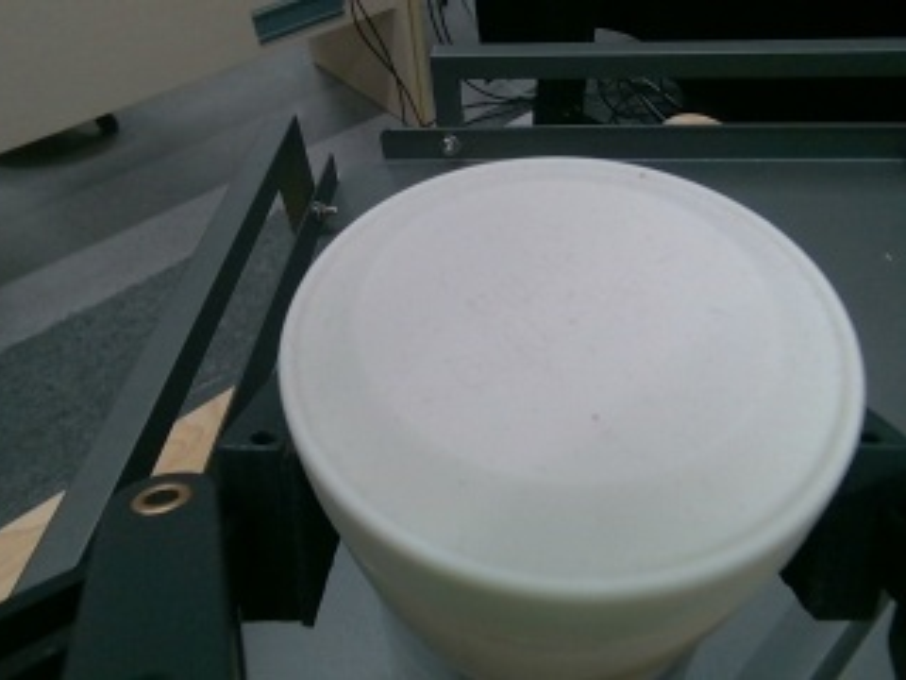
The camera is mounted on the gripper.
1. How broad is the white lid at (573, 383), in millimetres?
About 60 millimetres.
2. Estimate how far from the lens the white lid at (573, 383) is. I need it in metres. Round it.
Depth: 0.06 metres.
